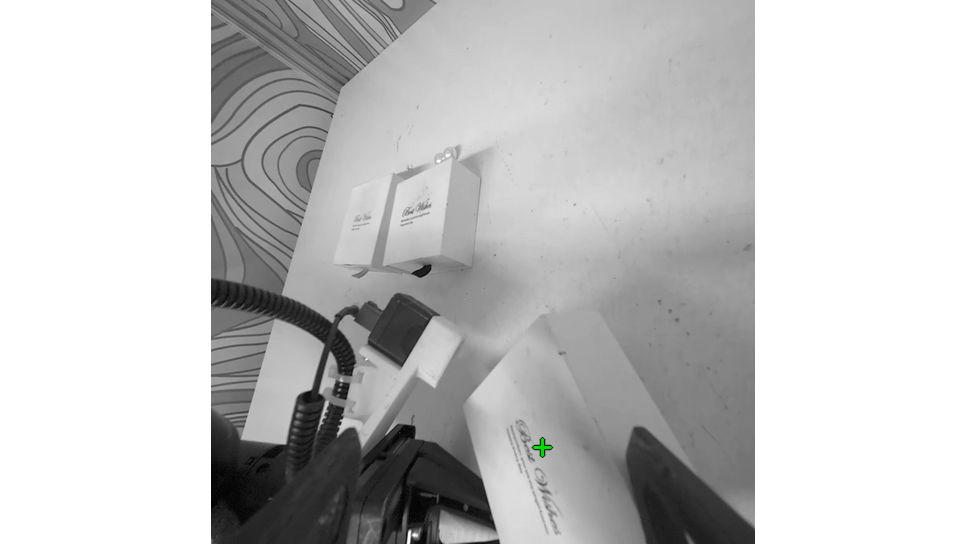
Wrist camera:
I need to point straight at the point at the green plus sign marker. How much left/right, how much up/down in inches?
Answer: 0.7 in right / 0.8 in down
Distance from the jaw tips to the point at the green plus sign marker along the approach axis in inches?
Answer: 0.5 in
